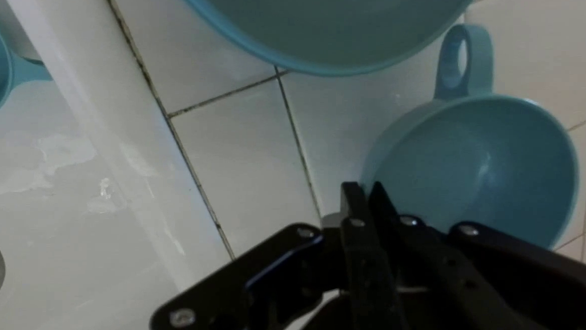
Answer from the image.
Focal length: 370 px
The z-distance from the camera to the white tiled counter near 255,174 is 0.20 m.
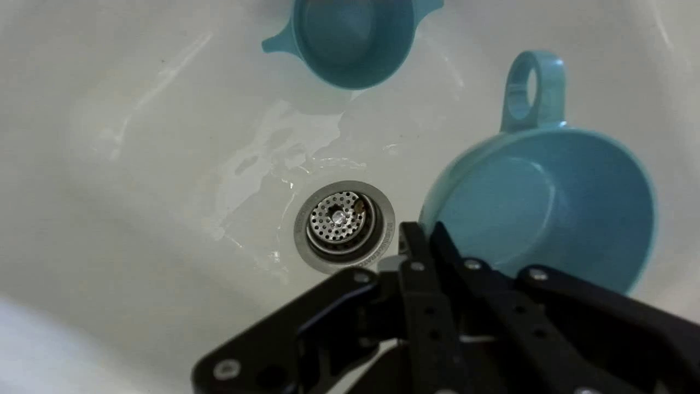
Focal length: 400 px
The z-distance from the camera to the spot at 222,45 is 0.34 m.
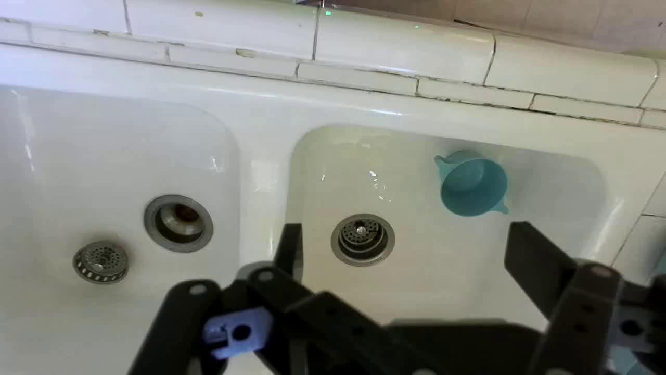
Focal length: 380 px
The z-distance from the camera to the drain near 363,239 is 0.67 m.
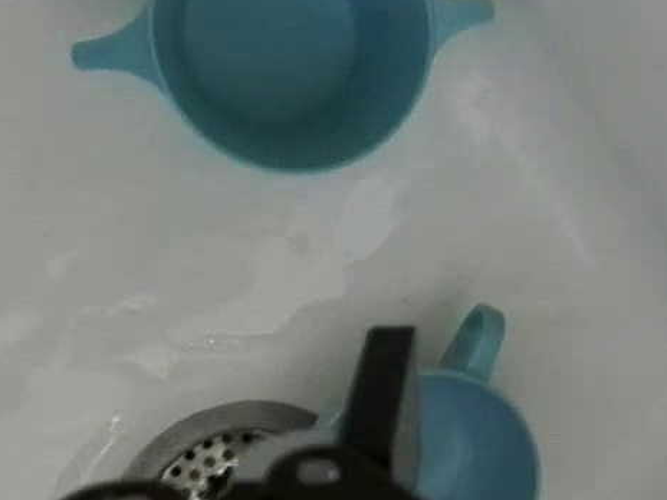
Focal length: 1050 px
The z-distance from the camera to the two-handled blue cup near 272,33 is 0.42 m.
